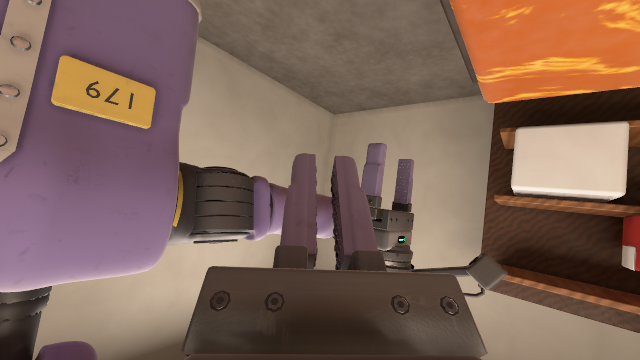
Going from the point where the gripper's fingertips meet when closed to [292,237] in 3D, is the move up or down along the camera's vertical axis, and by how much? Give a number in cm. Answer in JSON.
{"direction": "down", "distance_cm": 2.6}

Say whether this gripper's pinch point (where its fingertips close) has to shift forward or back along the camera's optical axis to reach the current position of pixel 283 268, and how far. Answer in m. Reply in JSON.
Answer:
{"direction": "back", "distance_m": 0.061}

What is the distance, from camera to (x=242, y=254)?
224.1 cm

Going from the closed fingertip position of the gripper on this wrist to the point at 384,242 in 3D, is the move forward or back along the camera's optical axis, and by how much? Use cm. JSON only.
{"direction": "forward", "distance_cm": 11.4}

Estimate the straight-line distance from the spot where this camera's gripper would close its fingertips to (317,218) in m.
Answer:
0.28

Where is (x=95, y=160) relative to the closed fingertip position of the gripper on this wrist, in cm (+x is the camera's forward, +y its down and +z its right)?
(6.8, -0.9, -17.7)

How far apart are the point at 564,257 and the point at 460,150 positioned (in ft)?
3.47

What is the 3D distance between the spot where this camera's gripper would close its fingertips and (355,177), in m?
0.02

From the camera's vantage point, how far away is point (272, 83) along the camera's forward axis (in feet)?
7.80

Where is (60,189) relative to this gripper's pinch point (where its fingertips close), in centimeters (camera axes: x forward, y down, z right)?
(4.8, 1.3, -18.4)

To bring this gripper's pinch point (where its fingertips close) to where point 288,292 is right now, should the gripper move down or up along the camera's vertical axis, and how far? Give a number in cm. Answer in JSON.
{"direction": "down", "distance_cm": 3.5}

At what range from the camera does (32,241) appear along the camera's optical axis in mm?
171

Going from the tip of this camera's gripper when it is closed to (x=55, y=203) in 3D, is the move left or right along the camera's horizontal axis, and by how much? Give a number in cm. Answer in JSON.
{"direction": "left", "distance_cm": 18.5}

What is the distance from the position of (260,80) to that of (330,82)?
62.9cm

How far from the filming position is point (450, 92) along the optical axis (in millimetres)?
2154

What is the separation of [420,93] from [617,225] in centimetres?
152.1

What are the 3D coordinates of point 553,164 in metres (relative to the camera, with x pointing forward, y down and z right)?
(1.090, -0.067, 1.004)

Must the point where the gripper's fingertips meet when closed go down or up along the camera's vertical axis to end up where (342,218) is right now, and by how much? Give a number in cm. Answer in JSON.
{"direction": "down", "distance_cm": 2.1}

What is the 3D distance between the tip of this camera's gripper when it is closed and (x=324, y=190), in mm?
2912

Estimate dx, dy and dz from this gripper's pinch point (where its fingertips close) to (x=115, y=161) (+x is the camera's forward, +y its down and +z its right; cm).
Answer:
(7.9, -0.9, -17.0)
